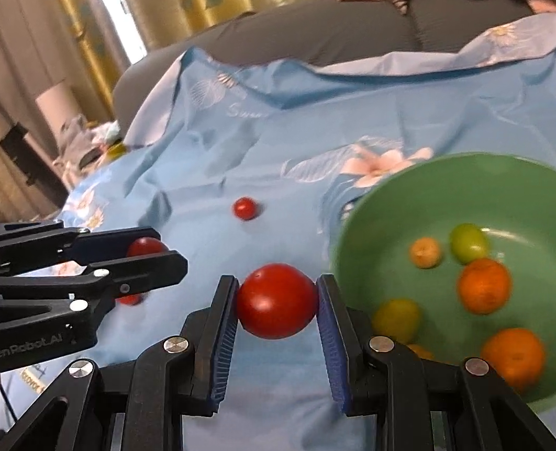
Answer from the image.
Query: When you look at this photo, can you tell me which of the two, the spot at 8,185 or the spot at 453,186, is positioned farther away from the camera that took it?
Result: the spot at 8,185
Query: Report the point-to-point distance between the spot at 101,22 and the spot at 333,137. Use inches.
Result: 40.3 in
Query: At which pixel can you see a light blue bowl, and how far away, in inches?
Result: I can't answer that: there isn't a light blue bowl in the photo.
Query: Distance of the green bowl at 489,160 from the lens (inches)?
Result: 8.5 in
